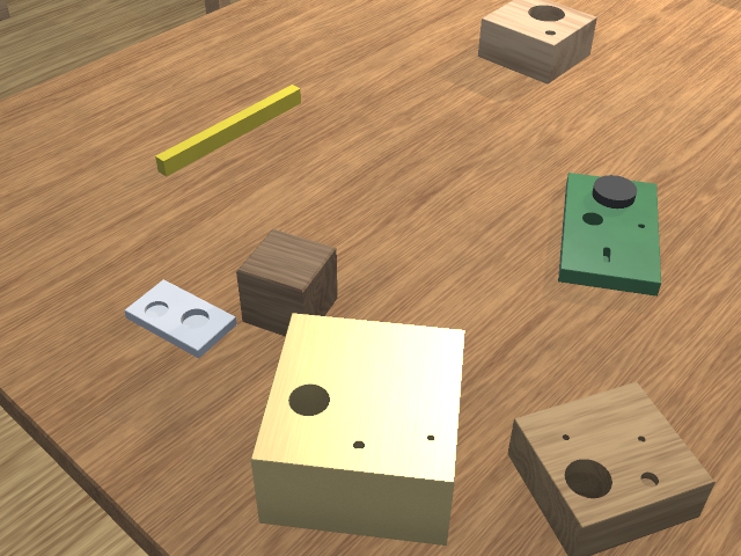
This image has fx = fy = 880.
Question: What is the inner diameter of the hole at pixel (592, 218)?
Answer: 18 millimeters

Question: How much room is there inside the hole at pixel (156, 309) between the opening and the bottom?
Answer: 4 millimeters

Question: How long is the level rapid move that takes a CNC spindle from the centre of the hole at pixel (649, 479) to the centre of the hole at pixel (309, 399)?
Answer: 212 millimeters

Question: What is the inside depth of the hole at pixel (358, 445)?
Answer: 7 millimeters

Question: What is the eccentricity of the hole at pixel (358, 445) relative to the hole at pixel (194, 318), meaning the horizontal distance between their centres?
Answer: 207 millimeters

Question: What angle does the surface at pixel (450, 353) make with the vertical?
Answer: 90 degrees

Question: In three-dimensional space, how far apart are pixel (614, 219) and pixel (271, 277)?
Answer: 313 millimeters

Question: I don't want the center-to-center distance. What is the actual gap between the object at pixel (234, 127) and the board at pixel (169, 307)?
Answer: 155 millimeters

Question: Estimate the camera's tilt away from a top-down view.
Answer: 48 degrees

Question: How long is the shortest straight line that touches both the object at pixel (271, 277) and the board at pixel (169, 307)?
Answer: 5 millimeters

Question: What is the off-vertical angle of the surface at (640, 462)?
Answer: 90 degrees

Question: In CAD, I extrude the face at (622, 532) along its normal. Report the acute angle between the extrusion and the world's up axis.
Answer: 90 degrees

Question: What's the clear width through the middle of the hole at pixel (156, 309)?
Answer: 19 millimeters

